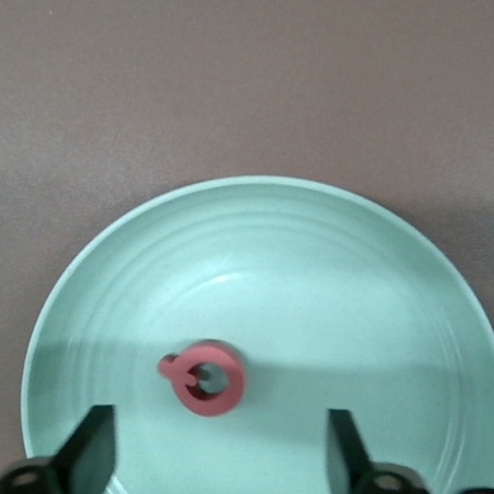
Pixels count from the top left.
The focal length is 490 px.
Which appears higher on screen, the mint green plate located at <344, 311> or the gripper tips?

In the photo, the mint green plate located at <344, 311> appears higher than the gripper tips.

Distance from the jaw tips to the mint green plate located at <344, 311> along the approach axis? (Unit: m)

Still 0.054 m.

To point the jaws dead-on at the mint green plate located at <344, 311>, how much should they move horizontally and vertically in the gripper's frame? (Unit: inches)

Move 2.0 in right and 1.3 in up.

